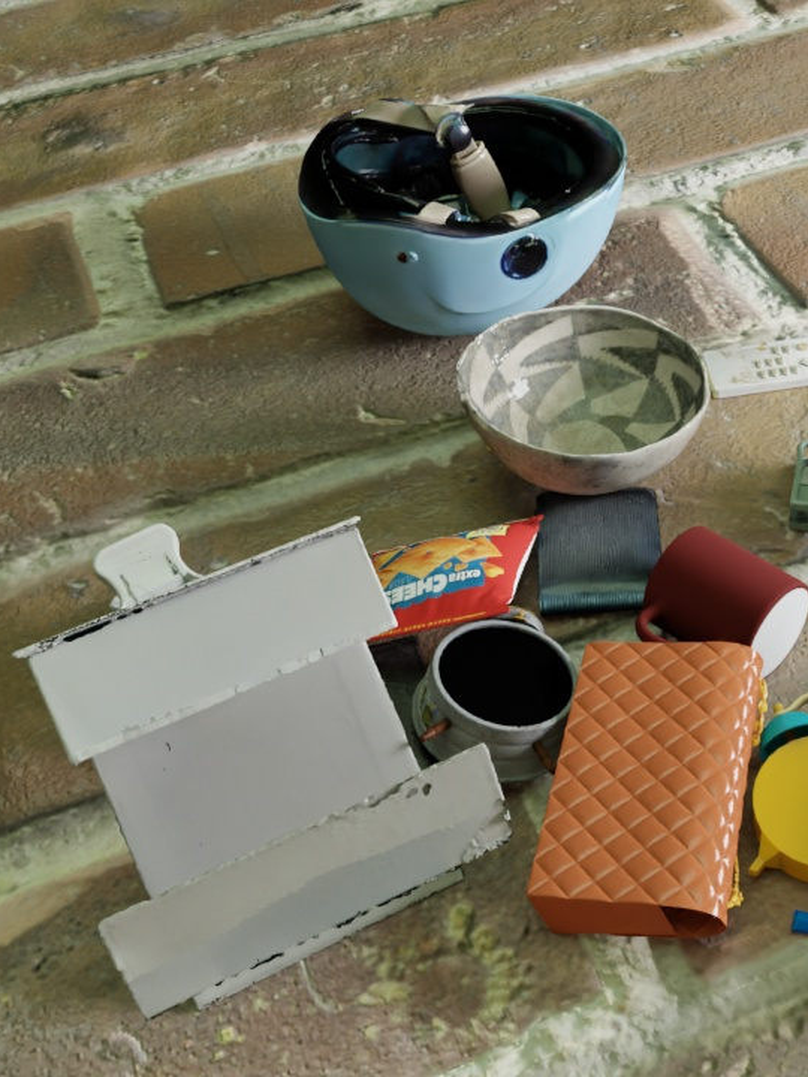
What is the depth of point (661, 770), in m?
0.77
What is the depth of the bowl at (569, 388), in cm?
99.2
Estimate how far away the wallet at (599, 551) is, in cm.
96.5
